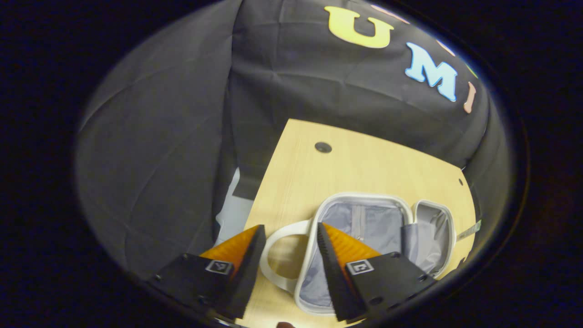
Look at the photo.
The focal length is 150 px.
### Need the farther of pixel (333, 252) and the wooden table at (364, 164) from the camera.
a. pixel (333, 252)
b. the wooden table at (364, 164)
b

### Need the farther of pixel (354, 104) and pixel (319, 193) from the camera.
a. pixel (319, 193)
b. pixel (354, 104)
b

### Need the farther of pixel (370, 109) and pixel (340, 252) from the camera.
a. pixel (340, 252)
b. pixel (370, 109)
b

